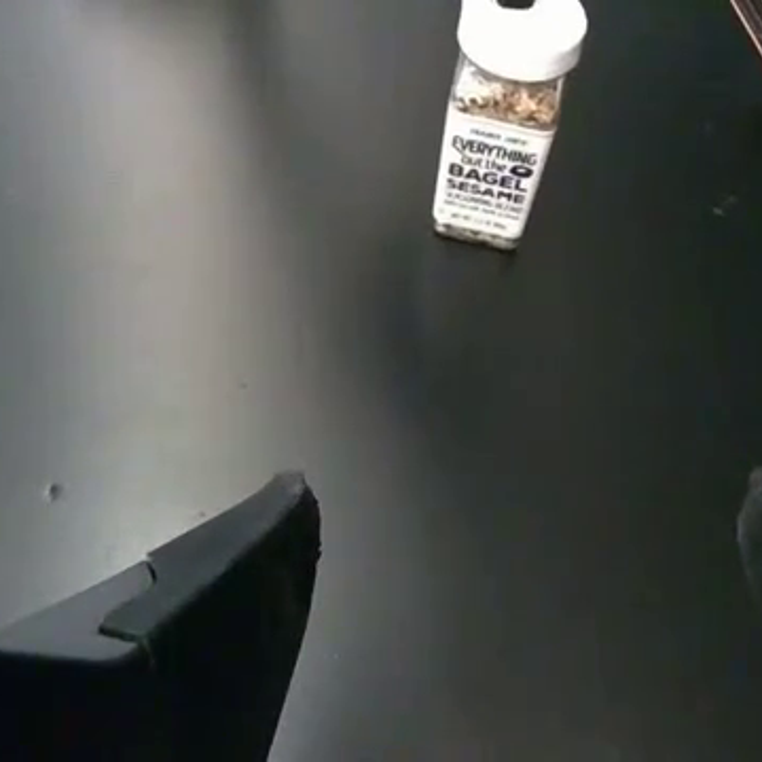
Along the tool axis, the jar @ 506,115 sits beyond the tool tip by 17.9 centimetres.
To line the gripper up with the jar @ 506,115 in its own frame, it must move 6.4 centimetres up.
